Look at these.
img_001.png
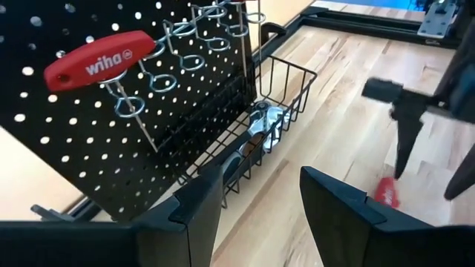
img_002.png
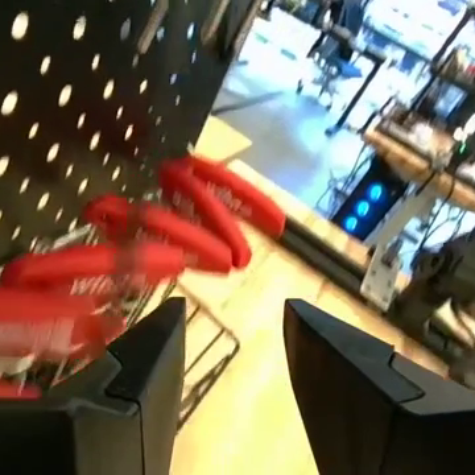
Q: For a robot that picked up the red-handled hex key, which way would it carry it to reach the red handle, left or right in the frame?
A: right
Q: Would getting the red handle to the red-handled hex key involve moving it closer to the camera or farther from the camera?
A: closer
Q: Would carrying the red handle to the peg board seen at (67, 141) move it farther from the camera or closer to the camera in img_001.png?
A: closer
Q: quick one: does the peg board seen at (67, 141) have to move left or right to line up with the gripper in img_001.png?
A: right
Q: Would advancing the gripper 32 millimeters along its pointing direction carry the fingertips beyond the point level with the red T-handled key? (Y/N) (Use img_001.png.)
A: N
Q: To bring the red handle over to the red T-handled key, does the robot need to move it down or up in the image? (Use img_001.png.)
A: up
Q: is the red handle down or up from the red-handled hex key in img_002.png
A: up
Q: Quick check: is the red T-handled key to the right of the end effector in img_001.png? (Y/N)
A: N
